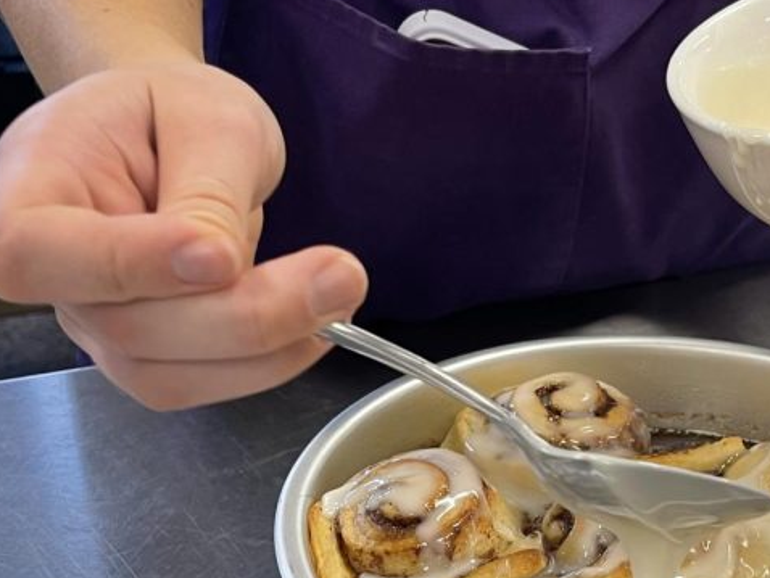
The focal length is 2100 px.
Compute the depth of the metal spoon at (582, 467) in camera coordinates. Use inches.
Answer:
23.8 inches
